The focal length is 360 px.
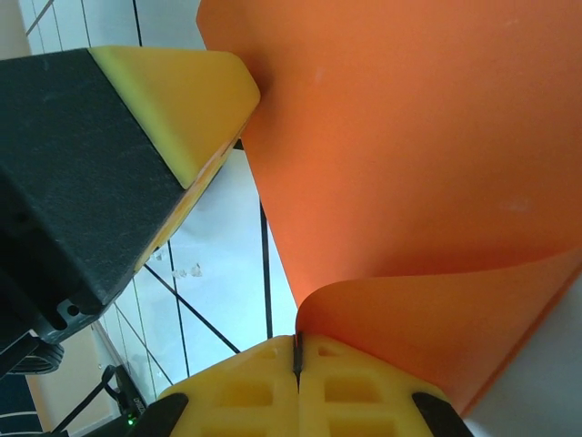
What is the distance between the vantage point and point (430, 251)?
0.080 metres

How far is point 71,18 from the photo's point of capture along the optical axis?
0.896ft

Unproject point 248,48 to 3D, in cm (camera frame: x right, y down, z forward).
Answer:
(-1.3, -5.5, 11.3)

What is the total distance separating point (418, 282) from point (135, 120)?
0.232ft

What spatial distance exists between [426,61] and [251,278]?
10.3cm

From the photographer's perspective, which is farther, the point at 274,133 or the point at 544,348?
the point at 274,133

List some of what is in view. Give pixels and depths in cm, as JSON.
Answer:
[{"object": "sheet", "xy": [409, 137], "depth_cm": 7.8}]

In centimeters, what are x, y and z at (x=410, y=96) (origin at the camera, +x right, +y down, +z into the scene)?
(2.5, -2.6, 7.6)

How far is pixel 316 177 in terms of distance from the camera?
103 millimetres

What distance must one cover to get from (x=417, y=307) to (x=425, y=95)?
0.145ft

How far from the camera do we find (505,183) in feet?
0.214

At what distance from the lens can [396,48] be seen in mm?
75

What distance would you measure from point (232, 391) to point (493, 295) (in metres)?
0.054

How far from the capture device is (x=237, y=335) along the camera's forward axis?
17.0 centimetres

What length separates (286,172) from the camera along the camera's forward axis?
113 mm

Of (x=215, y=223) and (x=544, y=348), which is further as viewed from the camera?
(x=215, y=223)

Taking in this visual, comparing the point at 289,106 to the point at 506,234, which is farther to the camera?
the point at 289,106

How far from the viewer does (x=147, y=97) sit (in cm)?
7.9
